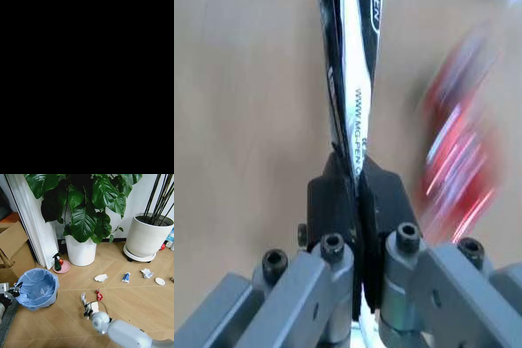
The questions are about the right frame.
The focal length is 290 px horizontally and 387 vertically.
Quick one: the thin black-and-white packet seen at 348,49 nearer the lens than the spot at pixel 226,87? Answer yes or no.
yes
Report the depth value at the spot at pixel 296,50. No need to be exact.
30 cm
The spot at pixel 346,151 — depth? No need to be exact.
12 cm
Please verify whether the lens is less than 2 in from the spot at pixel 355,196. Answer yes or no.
no
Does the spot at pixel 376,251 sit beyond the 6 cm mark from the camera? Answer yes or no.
yes
